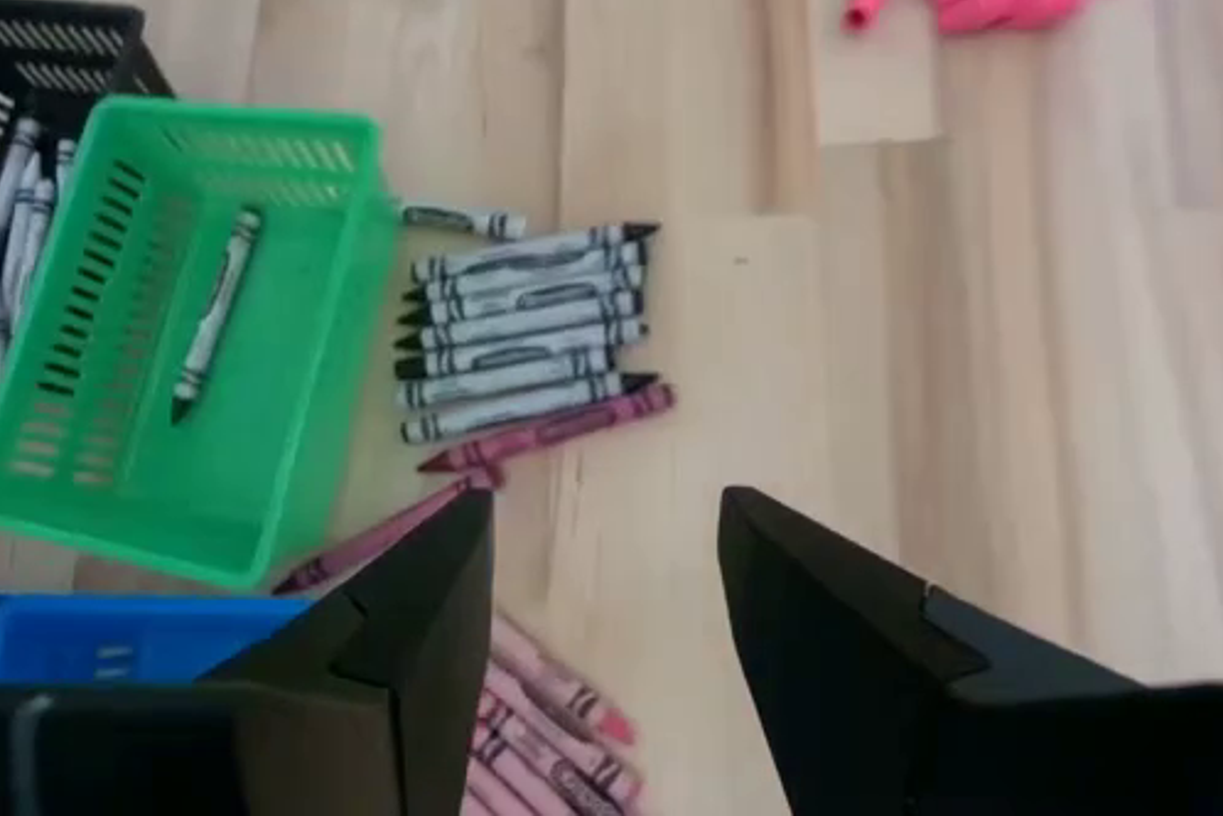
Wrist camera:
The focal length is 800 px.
> If the grey-white crayon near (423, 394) must end up exactly halfway across the photo, which way does it travel, left or right?
Right
> Turn this picture through a full turn: is the grey-white crayon then on the left or right of it?
Left
